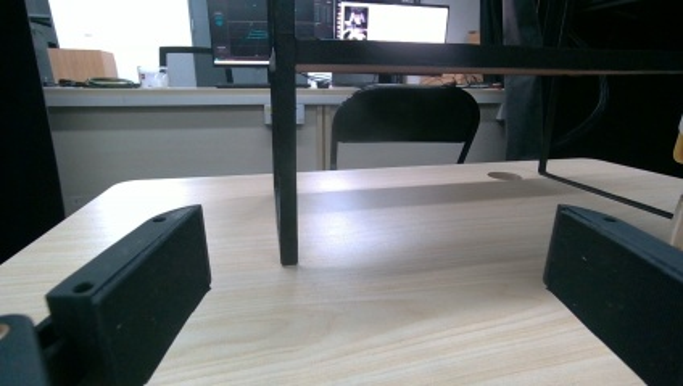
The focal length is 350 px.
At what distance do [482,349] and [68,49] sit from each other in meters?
4.02

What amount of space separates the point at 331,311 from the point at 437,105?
903mm

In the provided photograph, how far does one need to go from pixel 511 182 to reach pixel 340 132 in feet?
1.90

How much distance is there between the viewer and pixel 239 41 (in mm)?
1728

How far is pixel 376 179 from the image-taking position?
0.49m

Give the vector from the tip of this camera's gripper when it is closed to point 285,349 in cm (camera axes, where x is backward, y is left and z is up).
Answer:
(-5.7, 3.7, -6.9)

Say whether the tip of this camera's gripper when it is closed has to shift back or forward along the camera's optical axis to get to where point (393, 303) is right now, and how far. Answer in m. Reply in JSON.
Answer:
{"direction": "forward", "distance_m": 0.096}

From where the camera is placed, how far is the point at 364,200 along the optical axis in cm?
40.6

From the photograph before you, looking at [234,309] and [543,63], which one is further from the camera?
[543,63]

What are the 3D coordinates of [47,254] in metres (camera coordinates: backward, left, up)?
(-0.282, 0.238, -0.050)

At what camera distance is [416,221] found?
1.123 ft

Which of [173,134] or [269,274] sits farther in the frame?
[173,134]

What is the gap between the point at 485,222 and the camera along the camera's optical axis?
340 mm

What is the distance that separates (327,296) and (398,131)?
0.85 meters

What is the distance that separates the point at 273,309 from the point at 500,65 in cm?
26.3

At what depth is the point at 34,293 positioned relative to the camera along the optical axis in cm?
22.7

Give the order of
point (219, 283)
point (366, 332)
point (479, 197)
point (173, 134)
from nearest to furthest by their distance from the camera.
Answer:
point (366, 332) < point (219, 283) < point (479, 197) < point (173, 134)

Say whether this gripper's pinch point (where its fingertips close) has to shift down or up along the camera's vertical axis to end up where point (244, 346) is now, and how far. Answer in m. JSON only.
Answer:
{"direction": "down", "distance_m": 0.068}

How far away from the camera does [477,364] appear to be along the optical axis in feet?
0.53

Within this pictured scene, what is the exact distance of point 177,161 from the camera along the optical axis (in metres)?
1.44

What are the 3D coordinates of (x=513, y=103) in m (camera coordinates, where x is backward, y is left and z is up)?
(-1.492, -0.734, 0.386)

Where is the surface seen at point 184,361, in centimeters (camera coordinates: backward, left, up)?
(-16.3, 7.4, -7.9)

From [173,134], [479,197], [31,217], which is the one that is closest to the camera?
[479,197]

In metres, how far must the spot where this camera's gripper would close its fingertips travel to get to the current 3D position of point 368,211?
0.26

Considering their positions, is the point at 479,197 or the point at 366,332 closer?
the point at 366,332

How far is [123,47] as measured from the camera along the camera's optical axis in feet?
10.84

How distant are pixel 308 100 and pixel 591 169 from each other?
1184 mm
